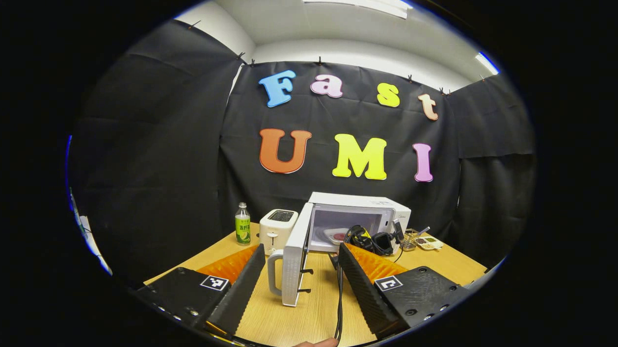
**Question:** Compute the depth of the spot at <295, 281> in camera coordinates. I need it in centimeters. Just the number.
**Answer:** 21.9

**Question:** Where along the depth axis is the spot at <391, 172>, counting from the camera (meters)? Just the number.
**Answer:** 0.885

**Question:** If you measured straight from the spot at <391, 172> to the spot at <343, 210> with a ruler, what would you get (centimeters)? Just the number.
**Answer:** 54.0

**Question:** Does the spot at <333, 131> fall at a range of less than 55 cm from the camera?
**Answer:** no

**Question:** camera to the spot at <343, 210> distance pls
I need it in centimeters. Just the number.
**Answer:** 54.6

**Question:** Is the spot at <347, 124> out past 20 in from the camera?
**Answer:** yes

